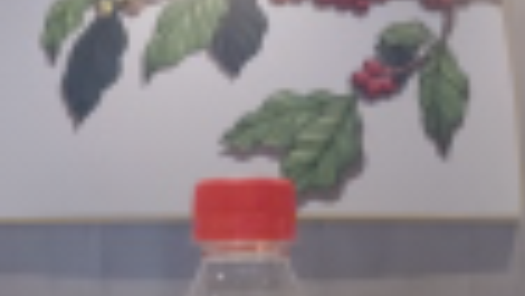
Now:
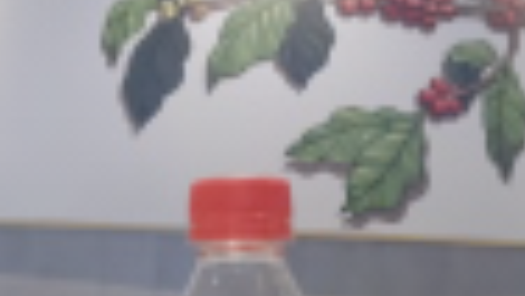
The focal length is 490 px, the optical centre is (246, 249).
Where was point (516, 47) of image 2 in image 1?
[452, 25]
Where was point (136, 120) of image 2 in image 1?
[76, 114]
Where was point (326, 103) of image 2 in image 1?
[260, 89]
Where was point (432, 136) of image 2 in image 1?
[367, 116]
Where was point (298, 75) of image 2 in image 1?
[231, 63]
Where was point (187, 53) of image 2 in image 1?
[124, 47]
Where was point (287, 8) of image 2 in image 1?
out of view
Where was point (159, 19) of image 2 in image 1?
[96, 15]
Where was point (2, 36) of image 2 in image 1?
out of view
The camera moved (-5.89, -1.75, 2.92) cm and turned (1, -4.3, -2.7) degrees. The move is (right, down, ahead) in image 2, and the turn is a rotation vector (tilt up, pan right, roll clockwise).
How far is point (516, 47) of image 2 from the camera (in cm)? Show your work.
Same point in image 1: (452, 25)
Lens distortion: too large to triangulate
Depth by eye ≈ 115.9 cm
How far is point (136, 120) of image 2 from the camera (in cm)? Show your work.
Same point in image 1: (76, 114)
Lens distortion: too large to triangulate
Depth by eye ≈ 129.6 cm
